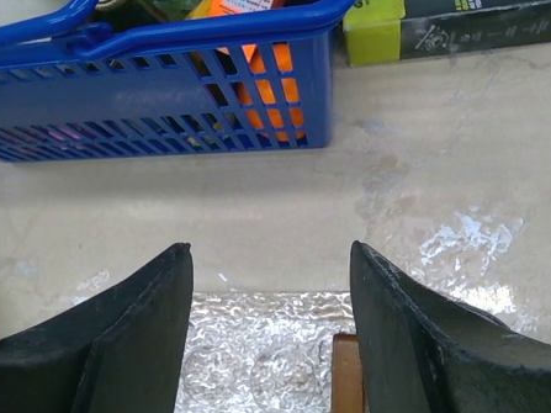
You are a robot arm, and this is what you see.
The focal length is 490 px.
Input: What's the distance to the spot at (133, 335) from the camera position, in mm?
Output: 87 millimetres, roughly.
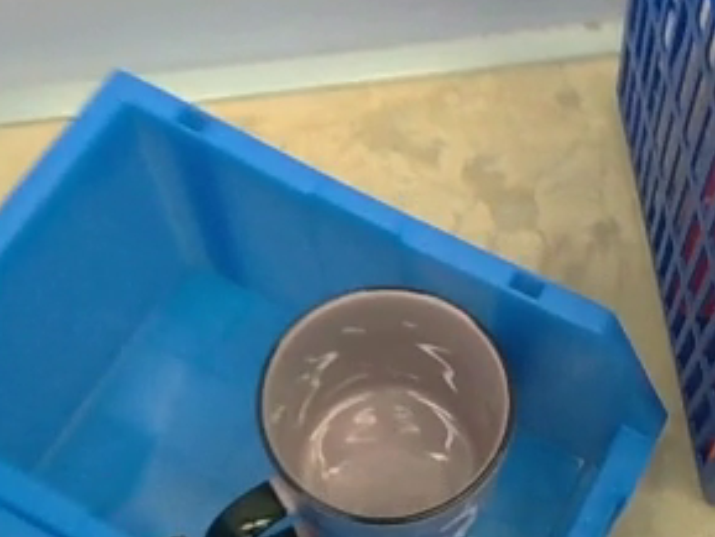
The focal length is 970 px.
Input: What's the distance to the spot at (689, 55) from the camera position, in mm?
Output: 355 millimetres, roughly.
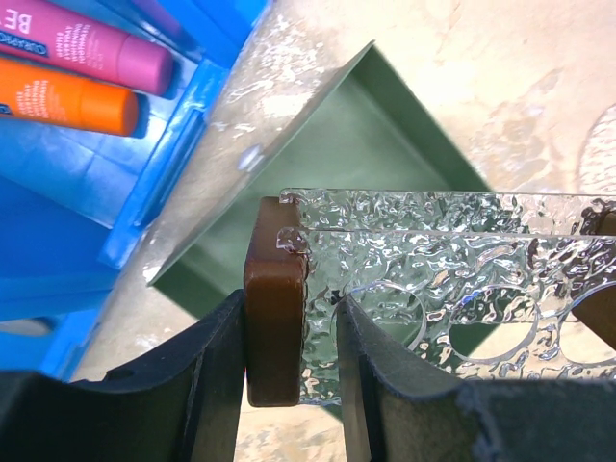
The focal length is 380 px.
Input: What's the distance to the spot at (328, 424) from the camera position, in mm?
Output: 330 millimetres, roughly.
